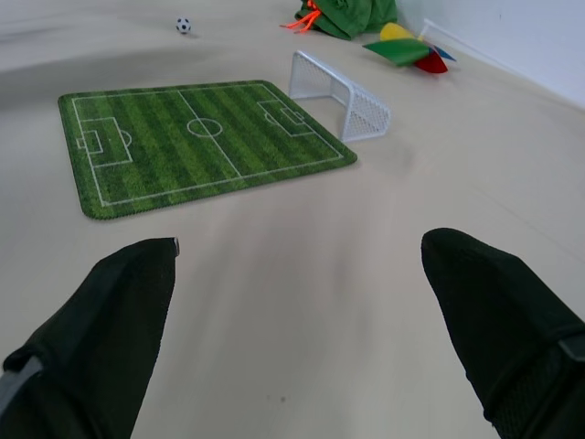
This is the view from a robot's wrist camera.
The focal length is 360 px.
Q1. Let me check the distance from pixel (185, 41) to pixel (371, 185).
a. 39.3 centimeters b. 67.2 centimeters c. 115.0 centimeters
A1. a. 39.3 centimeters

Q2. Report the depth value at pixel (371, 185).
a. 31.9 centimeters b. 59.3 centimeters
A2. a. 31.9 centimeters

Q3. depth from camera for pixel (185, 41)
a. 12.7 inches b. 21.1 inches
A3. b. 21.1 inches

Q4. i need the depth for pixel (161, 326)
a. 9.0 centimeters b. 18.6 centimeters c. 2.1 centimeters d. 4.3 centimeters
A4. a. 9.0 centimeters

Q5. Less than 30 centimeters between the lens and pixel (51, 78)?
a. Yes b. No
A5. b. No

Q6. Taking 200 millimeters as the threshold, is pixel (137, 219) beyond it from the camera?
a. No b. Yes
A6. b. Yes

